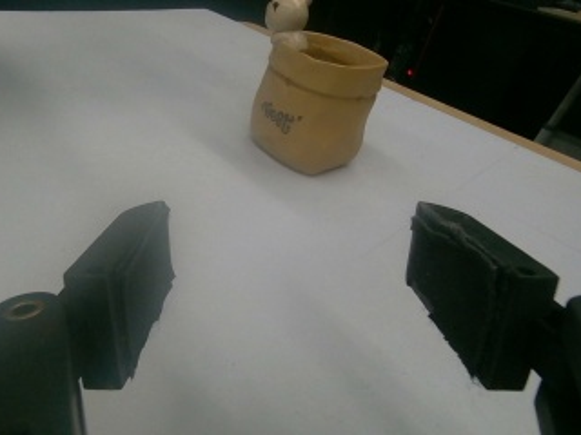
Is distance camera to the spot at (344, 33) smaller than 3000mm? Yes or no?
Yes
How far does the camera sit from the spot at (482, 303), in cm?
7.9cm
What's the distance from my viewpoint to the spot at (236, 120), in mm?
325mm
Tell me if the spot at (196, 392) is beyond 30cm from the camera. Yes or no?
No
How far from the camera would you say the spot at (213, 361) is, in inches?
5.9in
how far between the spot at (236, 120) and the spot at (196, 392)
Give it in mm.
235mm
